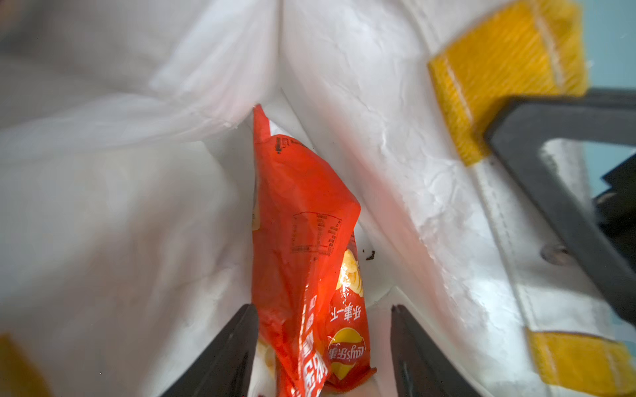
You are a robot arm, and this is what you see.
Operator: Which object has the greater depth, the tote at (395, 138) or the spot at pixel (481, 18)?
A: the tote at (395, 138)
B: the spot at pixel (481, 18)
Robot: A
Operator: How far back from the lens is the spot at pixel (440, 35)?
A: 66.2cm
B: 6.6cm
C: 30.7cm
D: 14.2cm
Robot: B
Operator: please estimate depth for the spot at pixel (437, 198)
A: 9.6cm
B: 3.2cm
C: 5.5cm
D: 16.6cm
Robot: A
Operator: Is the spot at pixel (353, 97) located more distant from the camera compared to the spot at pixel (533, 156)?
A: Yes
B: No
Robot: A
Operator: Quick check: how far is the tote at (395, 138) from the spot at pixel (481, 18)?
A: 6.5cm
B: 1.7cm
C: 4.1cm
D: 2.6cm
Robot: C
